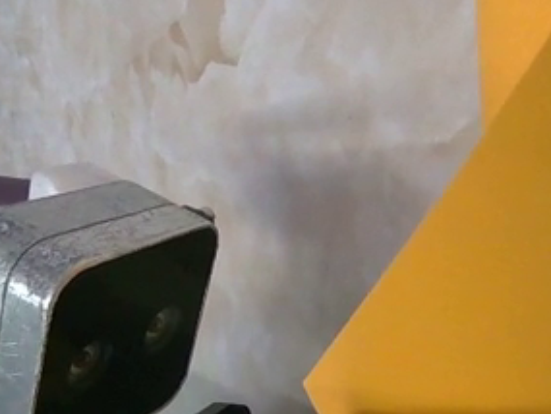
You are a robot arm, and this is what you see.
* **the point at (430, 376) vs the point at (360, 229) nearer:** the point at (430, 376)
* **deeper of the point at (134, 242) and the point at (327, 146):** the point at (327, 146)
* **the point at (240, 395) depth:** 230 mm
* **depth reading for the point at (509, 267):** 81 mm
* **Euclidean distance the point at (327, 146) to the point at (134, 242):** 58 mm
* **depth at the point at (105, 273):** 123 mm
